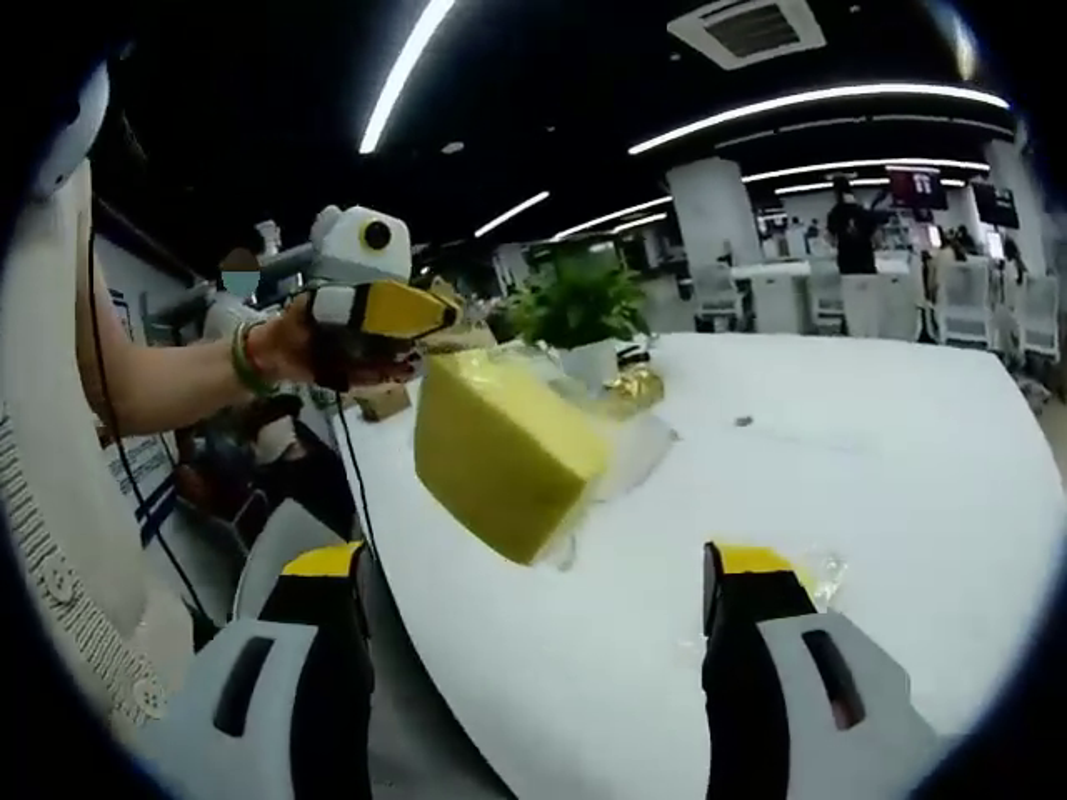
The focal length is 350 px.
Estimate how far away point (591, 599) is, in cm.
31.9
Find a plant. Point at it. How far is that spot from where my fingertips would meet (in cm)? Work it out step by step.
Where the fingertips would meet: at (565, 538), depth ≈ 12.8 cm
Plant: at (587, 304), depth ≈ 81.8 cm
Ahead = object depth - fingertip depth = 81.8 - 12.8 = 69.0 cm
Right of the fingertips ≈ 11.1 cm
Down from the fingertips ≈ -27.2 cm
Total distance = √(ahead² + right² + down²) = √(69.0² + 11.1² + (-27.2)²) = 75.0 cm
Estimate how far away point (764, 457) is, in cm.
43.8
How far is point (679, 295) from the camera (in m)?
4.621
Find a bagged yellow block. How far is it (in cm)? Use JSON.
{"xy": [509, 457], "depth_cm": 12.9}
